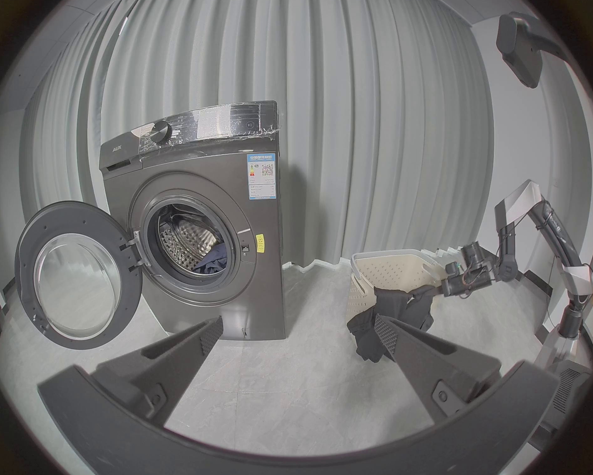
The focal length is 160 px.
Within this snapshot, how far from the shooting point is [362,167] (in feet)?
3.081

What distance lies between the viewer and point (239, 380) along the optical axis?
0.462 meters

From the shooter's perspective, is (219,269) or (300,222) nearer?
(219,269)

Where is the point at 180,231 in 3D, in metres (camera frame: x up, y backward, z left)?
(0.029, -0.706, 0.575)

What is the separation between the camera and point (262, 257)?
45.7cm

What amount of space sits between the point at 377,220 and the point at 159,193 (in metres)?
1.228

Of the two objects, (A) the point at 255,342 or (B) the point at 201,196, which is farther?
(A) the point at 255,342

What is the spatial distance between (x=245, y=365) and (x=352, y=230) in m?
1.010

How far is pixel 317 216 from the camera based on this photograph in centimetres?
107.3

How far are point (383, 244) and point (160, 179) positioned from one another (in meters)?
1.340

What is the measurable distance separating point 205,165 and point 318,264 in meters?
1.034

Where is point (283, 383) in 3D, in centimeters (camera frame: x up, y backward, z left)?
(-53.0, -46.7, 4.6)

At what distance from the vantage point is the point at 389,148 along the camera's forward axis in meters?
0.901

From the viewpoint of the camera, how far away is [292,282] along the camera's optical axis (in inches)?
40.60

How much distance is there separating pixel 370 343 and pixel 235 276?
48.7cm

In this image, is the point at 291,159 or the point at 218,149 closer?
the point at 218,149

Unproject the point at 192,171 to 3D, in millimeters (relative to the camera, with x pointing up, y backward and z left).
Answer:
(163, -345, 258)

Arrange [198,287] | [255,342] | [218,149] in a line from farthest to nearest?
[255,342], [198,287], [218,149]

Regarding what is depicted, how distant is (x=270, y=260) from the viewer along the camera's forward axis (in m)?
0.464

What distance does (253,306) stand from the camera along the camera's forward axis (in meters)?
0.533

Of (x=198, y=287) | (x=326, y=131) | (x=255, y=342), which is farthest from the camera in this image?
(x=326, y=131)

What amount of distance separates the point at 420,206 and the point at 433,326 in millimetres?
921

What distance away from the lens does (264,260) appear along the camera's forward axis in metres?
0.463
